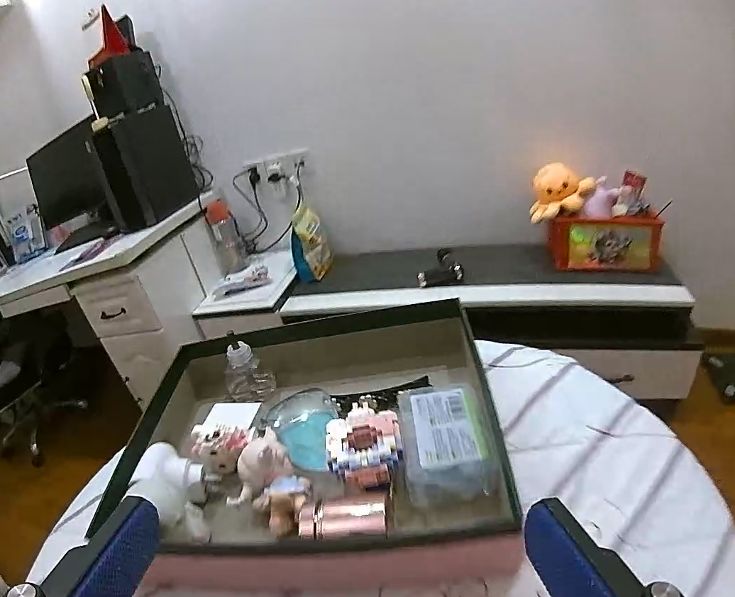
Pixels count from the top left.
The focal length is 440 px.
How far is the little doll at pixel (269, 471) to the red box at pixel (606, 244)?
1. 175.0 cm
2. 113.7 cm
2
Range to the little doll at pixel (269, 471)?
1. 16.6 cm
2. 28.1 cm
2
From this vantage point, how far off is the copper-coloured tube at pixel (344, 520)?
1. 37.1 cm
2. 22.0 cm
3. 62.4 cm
2
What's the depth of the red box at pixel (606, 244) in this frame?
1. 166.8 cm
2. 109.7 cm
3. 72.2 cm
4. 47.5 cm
2
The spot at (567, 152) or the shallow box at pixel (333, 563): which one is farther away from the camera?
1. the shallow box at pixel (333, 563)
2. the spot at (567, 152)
2
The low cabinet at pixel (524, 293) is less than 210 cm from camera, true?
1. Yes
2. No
1
